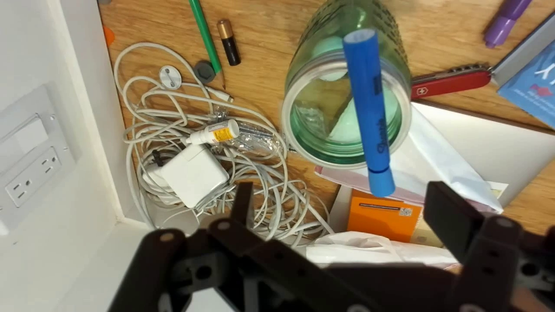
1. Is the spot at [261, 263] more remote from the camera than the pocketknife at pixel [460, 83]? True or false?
false
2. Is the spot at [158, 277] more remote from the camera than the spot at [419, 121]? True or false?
false
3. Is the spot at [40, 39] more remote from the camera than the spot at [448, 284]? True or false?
true
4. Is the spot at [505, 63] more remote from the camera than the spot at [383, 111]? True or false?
true
